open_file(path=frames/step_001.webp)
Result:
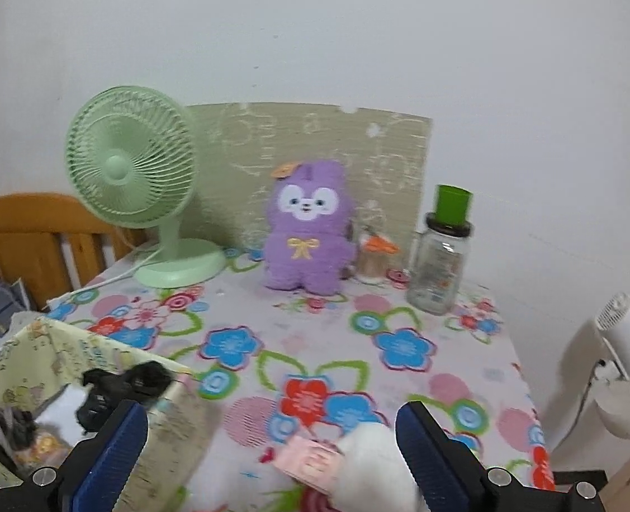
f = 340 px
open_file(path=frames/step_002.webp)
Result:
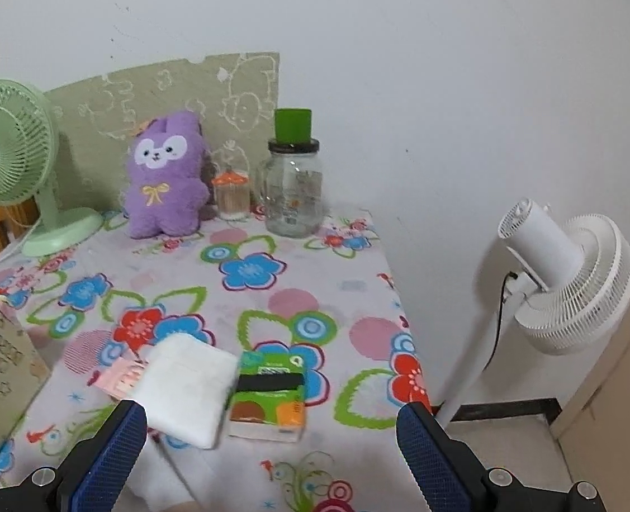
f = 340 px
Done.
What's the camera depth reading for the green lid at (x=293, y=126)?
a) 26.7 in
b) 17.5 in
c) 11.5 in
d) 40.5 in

b

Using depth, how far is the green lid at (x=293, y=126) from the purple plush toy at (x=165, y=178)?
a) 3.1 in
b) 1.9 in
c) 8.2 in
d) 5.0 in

c

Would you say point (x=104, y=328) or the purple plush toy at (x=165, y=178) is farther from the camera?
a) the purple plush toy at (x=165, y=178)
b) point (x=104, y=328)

a

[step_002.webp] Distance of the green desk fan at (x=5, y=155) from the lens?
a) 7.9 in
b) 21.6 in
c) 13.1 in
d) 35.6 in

c

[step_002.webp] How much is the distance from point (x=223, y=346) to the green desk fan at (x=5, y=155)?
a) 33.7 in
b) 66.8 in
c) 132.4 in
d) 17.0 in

d

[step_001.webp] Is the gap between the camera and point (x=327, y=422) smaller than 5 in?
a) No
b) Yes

a

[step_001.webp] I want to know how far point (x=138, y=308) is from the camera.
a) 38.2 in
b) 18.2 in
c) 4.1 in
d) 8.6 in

b

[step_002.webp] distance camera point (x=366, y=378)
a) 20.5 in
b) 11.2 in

b

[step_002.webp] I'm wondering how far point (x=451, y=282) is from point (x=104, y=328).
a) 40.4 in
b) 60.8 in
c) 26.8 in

c

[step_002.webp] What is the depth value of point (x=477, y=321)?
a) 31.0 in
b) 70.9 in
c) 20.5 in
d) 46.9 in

a

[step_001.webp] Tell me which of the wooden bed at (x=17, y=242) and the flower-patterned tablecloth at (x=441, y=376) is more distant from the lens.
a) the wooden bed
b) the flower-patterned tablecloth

a

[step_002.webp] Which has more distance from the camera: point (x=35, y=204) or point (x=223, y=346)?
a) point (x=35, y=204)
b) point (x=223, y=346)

a

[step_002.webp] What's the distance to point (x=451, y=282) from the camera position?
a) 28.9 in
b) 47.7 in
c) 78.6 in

a

